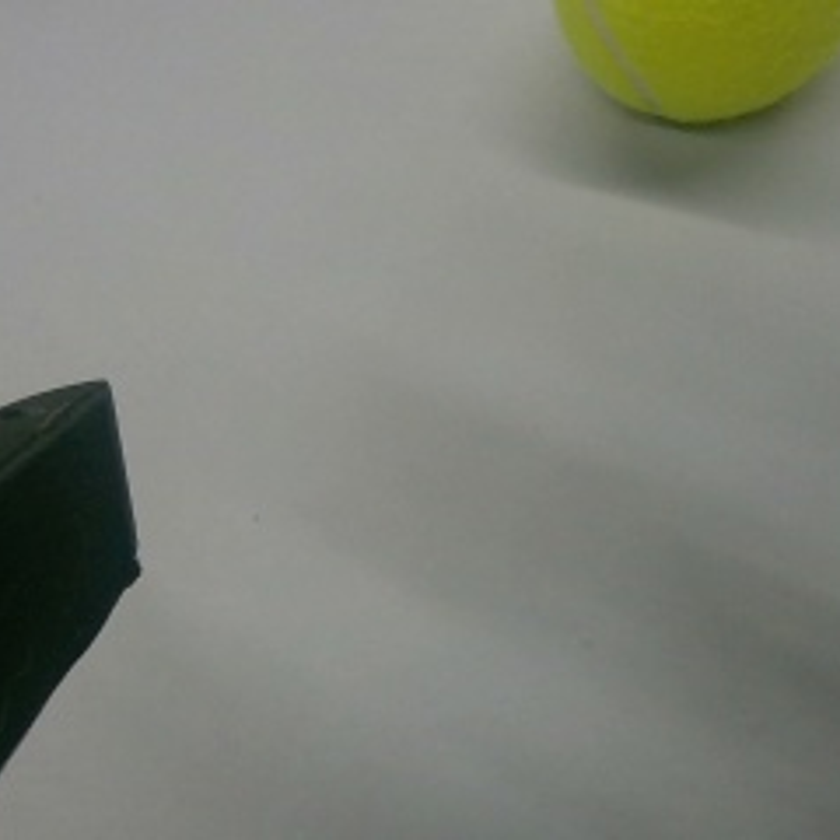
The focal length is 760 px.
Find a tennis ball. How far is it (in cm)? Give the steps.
Position in the image: (691, 61)
Edges: (579, 61), (827, 61)
Size in pixels = 827 - 579 = 248 px
Physical size ≈ 4.9 cm
Depth = focal length × physical size / size in pixels = 760 × 4.9 / 248 = 15.0 cm
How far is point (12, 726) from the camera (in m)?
0.067
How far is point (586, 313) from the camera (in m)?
0.163
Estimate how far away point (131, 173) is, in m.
0.221
